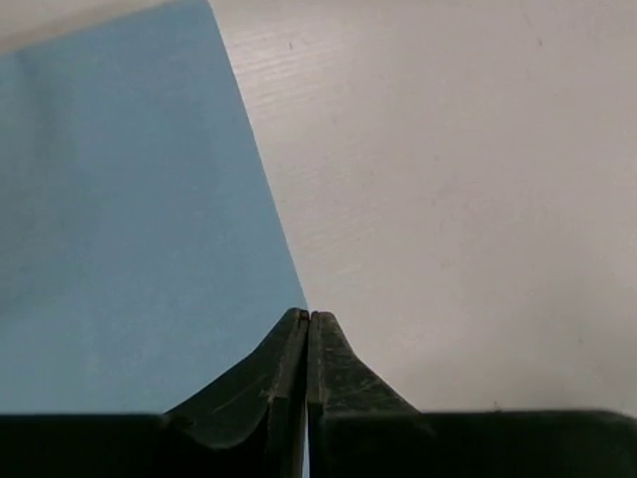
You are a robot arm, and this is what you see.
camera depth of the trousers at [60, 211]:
29 centimetres
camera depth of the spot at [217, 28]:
32 centimetres
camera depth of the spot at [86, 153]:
30 centimetres
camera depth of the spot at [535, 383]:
40 centimetres
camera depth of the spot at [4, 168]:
28 centimetres
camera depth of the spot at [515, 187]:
40 centimetres
